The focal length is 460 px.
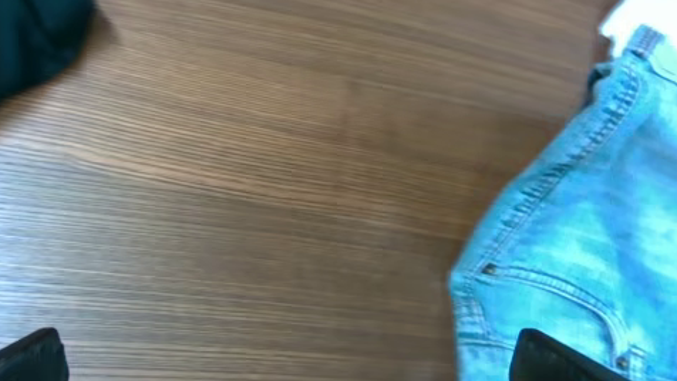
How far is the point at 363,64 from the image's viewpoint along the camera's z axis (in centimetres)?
33.4

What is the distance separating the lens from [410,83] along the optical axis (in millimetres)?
343

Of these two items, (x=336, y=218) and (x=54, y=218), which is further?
(x=336, y=218)

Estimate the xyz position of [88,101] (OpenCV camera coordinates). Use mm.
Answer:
(-147, -52, 258)

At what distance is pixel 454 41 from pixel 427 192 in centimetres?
13.2

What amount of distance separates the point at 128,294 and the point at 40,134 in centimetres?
10.4

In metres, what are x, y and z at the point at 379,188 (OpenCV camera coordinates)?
(0.026, -0.001, 0.307)

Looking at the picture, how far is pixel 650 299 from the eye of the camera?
32.9 cm

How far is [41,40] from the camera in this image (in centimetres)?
23.6

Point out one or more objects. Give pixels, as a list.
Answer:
- shorts [606, 258]

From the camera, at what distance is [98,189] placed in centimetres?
24.5

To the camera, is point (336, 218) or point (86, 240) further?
point (336, 218)

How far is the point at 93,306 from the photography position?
0.227 meters

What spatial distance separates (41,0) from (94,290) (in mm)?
160

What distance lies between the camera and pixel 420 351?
28.1 cm

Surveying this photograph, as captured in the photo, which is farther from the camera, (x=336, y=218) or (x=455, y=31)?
(x=455, y=31)

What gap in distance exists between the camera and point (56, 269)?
8.87 inches

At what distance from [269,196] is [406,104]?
12.5cm
